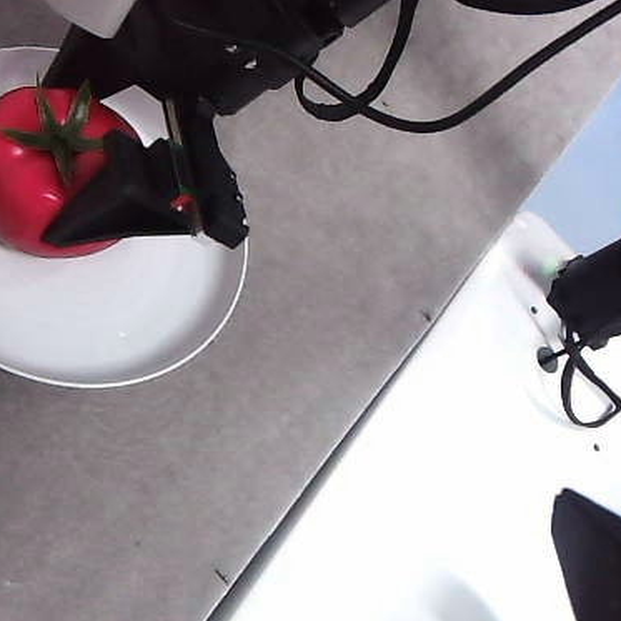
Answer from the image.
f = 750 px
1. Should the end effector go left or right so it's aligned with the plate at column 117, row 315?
left
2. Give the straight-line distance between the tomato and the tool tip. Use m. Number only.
0.263
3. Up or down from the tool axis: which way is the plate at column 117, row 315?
down
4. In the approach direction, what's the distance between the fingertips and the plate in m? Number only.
0.263
